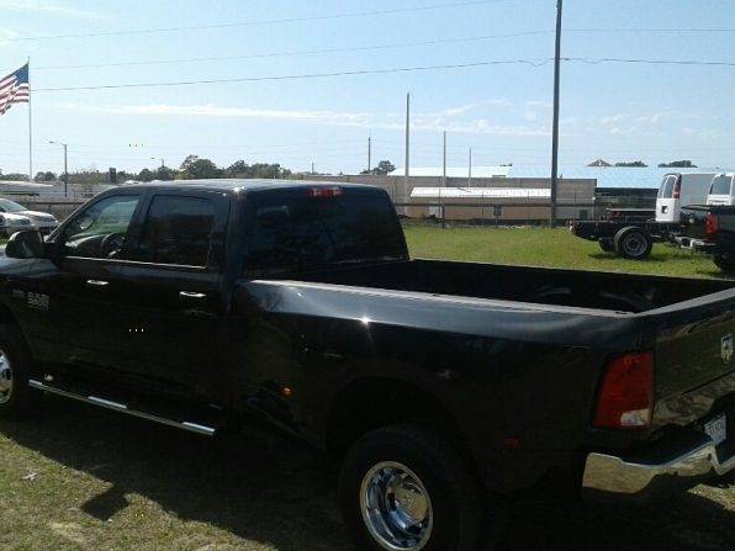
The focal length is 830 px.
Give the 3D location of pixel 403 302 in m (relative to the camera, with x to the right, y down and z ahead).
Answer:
(0.17, 0.13, 3.90)

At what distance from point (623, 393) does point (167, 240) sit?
307 cm

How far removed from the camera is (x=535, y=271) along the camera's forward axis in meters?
5.44

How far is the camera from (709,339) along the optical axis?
380 centimetres

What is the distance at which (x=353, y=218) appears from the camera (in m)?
5.64

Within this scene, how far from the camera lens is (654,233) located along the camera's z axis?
2039 cm

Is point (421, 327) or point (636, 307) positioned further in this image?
point (636, 307)

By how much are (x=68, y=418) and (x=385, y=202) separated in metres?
3.00

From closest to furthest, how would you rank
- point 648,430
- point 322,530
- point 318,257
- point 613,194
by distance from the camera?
point 648,430, point 322,530, point 318,257, point 613,194

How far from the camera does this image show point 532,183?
238 feet

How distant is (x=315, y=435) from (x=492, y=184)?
71801mm

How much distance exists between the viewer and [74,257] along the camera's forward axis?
580 cm

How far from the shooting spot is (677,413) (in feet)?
11.9

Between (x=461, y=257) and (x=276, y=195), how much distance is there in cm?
1601

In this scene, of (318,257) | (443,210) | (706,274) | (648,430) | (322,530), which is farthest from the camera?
(443,210)

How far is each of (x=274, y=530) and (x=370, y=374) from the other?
1.17 meters

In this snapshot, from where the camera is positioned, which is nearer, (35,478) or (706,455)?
(706,455)

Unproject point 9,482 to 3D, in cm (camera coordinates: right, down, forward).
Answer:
(-219, 127, 514)

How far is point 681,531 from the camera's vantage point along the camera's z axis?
4516mm

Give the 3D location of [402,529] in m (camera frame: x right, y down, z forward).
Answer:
(0.17, 1.19, 3.93)

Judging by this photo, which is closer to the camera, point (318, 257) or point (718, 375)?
point (718, 375)

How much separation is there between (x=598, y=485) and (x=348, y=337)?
1.34 meters

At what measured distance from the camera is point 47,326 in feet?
19.5
